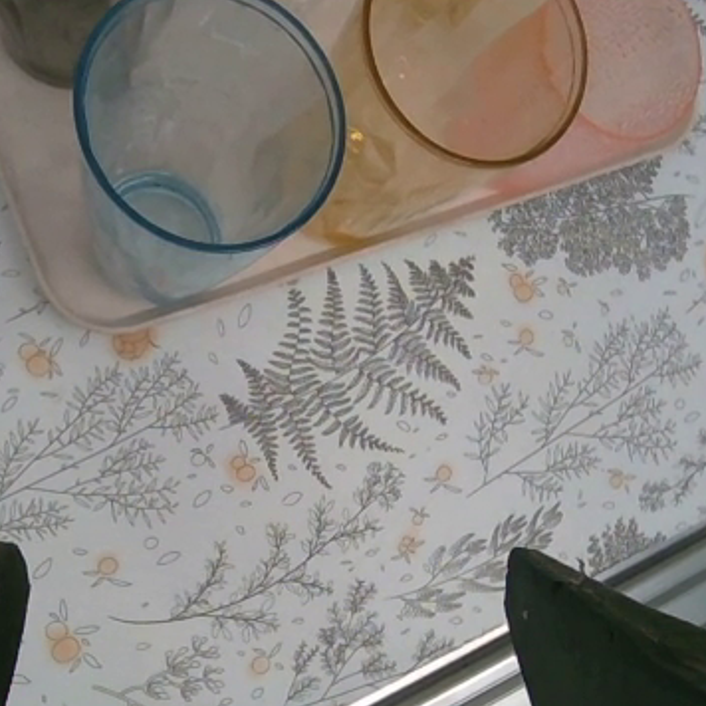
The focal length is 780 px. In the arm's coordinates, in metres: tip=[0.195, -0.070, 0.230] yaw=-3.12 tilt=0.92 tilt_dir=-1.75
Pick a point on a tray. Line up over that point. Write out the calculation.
Tray: at (22, 114)
Spot straight below the gripper: (149, 517)
Offset right in the image ≈ -0.059 m
Offset up in the image ≈ 0.184 m
Image right, in the arm's axes = (cos(yaw), sin(yaw)) = (cos(-3.12), sin(-3.12)) = (-1.000, -0.022)
Image up, in the arm's axes = (-sin(yaw), cos(yaw)) = (0.022, -1.000)
Move = offset right × image right + offset up × image up = -0.059 × (-1.000, -0.022) + 0.184 × (0.022, -1.000) = (0.063, -0.183) m
Target = tip + move = (0.195, -0.070) + (0.063, -0.183) = (0.258, -0.253) m
Distance to move = √(0.063² + (-0.183)²) = 0.194 m
Lined up already (within 0.02 m)? 0.194 ≥ 0.02, so no
